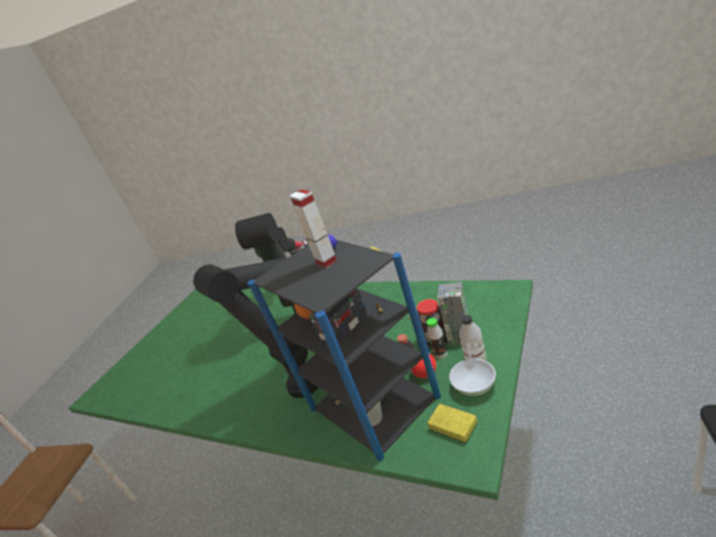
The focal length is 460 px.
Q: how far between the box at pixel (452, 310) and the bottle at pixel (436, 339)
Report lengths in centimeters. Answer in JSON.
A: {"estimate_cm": 10}
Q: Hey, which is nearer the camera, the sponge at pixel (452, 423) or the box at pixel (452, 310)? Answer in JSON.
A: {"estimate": "sponge"}
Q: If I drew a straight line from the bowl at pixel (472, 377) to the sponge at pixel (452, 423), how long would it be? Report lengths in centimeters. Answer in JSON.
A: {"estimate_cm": 19}
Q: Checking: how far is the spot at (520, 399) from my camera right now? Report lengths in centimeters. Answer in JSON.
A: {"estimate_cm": 241}
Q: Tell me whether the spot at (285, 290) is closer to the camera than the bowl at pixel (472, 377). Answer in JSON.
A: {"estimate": true}
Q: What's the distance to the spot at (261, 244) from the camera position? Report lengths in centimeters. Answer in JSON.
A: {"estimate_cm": 154}
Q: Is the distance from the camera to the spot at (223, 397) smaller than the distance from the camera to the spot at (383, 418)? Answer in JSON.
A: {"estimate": false}
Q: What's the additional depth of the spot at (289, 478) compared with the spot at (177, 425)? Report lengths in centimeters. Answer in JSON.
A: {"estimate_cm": 84}
